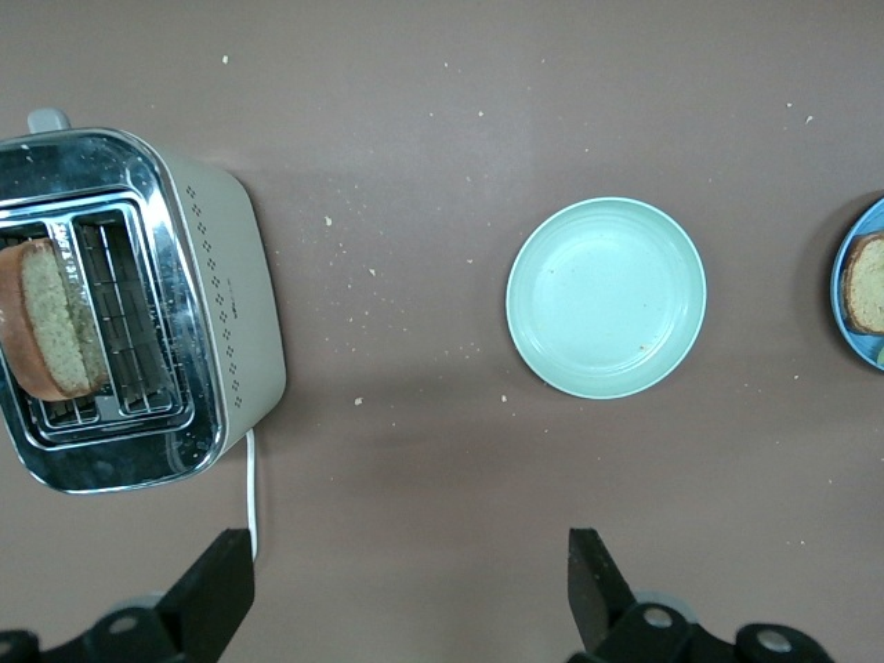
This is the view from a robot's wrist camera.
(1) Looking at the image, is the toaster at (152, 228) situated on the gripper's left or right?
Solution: left
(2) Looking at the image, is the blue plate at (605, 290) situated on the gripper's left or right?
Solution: right
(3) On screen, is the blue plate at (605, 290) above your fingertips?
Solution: yes
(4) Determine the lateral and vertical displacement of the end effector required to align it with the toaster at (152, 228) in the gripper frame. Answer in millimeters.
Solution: 184 left, then 117 up
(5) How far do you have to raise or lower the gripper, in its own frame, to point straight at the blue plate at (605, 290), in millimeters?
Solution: 76 up
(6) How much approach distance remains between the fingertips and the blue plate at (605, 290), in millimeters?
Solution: 386
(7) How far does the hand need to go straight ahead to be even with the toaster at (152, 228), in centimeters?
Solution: 19.8
